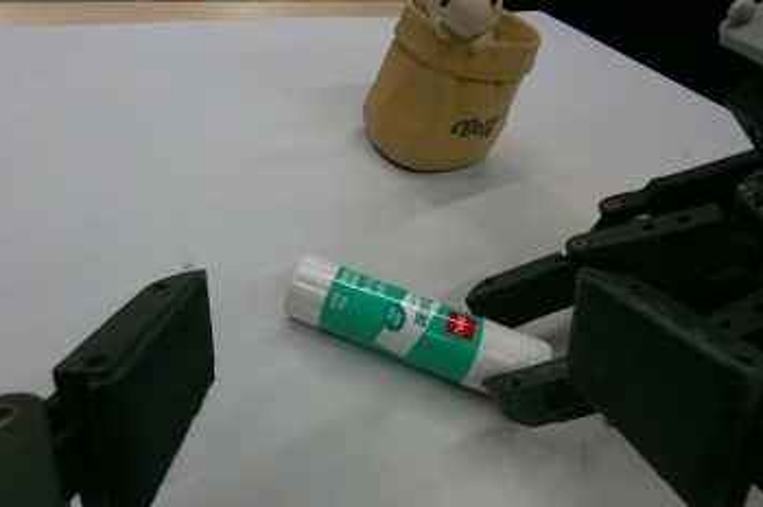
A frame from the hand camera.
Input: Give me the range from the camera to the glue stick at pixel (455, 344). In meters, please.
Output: 0.166
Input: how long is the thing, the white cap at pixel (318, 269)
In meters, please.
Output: 0.024
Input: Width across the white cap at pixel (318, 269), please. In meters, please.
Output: 0.013
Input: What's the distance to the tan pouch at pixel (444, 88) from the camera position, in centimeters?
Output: 24.3
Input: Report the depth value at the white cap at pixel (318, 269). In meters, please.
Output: 0.175
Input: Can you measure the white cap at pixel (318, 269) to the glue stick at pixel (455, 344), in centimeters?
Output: 5.6
